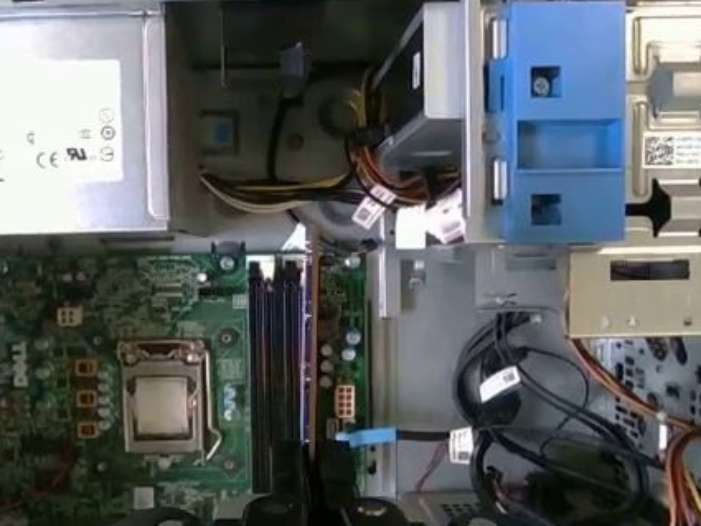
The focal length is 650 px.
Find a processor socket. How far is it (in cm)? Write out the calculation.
Location: (165, 375)
Endpoints: (164, 340), (173, 453)
Span in the image = sqrt((173 - 164)^2 + (453 - 340)^2) = 113 px
Actual span ≈ 6.6 cm
Distance from the camera = focal length * actual span / span in the image = 650 * 6.6 / 113 = 38.0 cm
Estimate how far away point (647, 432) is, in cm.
35.5
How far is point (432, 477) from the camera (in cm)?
39.9
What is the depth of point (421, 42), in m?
0.231
